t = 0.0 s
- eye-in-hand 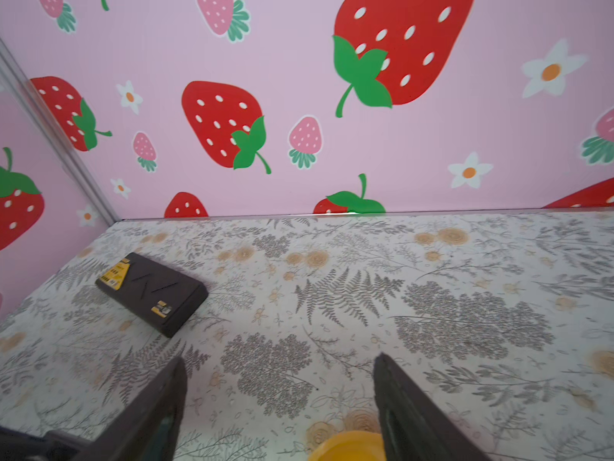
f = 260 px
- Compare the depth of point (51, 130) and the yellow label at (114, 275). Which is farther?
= point (51, 130)
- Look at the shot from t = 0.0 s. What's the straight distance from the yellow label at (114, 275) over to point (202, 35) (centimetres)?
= 44.8
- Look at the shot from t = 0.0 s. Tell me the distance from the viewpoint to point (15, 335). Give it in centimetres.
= 43.2
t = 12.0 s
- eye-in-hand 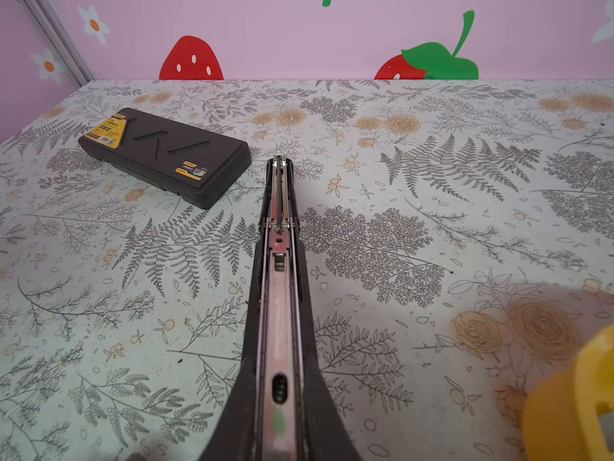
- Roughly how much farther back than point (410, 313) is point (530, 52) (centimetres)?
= 18.7
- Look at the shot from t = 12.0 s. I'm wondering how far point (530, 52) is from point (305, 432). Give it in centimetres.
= 52.4
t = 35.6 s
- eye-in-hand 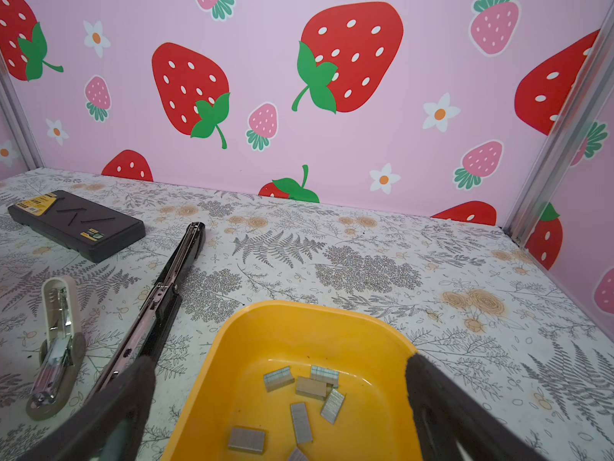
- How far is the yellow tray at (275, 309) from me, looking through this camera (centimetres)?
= 23.8
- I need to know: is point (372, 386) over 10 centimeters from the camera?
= yes
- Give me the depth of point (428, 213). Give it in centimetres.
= 60.5
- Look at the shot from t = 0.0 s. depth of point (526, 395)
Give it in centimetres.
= 26.5
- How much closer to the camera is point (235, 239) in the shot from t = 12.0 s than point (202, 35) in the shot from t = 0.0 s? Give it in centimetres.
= 18.2
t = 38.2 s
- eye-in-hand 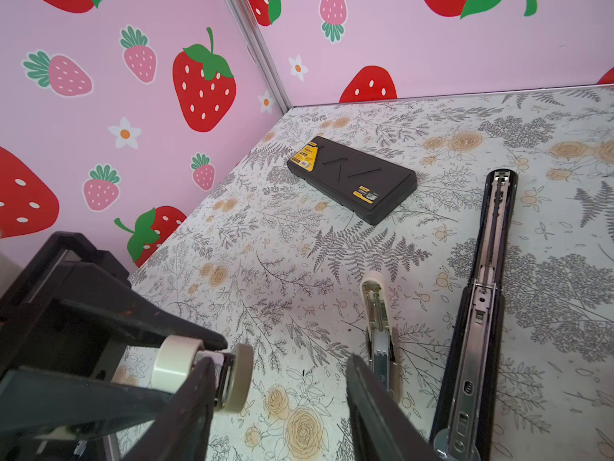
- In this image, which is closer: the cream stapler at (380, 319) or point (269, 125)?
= cream stapler at (380, 319)
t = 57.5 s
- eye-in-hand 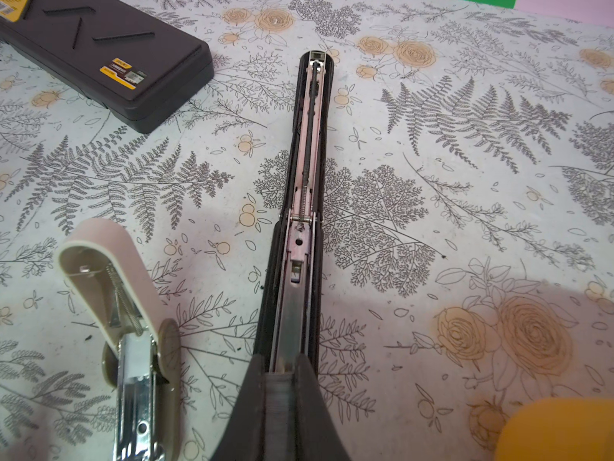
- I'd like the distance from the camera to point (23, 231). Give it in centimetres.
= 15.2
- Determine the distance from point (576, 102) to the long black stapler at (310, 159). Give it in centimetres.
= 25.6
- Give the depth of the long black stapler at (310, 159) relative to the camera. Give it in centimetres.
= 16.3
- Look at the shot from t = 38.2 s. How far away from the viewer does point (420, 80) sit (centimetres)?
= 52.8
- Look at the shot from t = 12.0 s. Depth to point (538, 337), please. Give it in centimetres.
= 18.6
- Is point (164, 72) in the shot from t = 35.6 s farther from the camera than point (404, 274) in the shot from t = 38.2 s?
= yes
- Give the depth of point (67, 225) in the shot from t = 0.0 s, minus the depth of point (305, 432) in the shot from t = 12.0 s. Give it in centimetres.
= 58.2
